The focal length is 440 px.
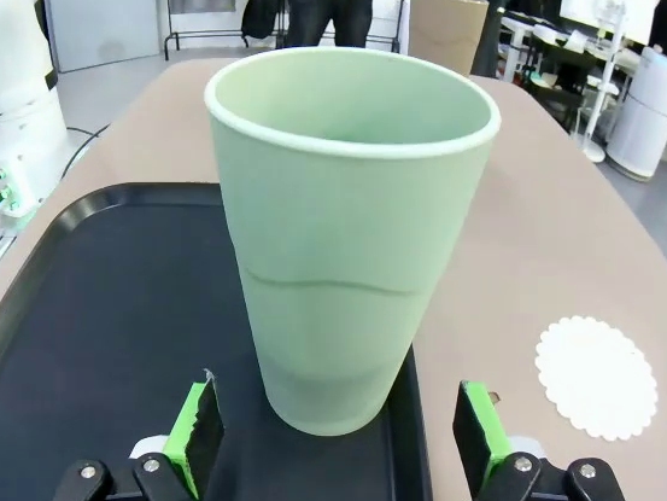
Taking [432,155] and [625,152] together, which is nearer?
[432,155]

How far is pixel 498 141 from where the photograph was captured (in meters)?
0.481

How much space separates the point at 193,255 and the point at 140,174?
0.141 meters

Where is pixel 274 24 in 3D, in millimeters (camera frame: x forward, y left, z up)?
(3340, 489, 1903)

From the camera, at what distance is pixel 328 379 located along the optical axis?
16.3 cm

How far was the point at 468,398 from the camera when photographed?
0.117 meters

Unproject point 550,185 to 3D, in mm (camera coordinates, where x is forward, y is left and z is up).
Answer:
(417, -226, 70)

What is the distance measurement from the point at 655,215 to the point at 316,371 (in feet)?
8.947

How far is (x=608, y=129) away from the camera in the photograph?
270.0cm

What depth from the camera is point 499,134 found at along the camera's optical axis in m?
0.500

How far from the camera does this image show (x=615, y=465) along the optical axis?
0.190 metres

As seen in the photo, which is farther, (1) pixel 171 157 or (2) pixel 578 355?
(1) pixel 171 157

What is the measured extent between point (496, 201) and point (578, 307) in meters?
0.133

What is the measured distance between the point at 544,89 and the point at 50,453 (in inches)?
111.58

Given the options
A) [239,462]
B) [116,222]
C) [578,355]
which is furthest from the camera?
[116,222]

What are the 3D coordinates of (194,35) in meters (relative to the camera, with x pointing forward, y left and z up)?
(3.535, 1.250, 1.969)

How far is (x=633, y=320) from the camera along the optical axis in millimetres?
277

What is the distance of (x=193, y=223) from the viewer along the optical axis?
323 millimetres

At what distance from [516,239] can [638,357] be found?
138mm

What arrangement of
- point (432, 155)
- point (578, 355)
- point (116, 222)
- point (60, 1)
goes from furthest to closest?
1. point (60, 1)
2. point (116, 222)
3. point (578, 355)
4. point (432, 155)

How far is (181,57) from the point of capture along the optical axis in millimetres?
3458

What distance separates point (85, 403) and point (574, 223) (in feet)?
1.345

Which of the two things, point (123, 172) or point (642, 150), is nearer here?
point (123, 172)
